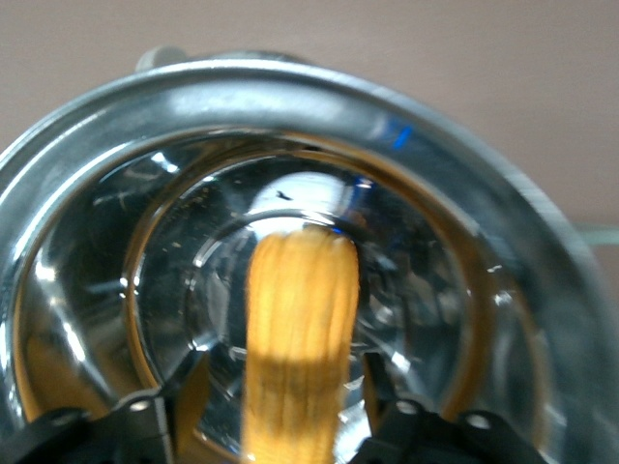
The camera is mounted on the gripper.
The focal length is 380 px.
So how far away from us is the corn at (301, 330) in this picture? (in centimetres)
It's 16.3cm away.
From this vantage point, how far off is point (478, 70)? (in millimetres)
216mm.
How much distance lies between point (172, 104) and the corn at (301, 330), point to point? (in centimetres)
Roughly 10.2cm.
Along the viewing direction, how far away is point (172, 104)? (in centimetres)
12.4cm, roughly.
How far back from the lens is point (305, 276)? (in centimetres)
It's 16.2cm away.
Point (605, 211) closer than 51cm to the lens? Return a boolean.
True
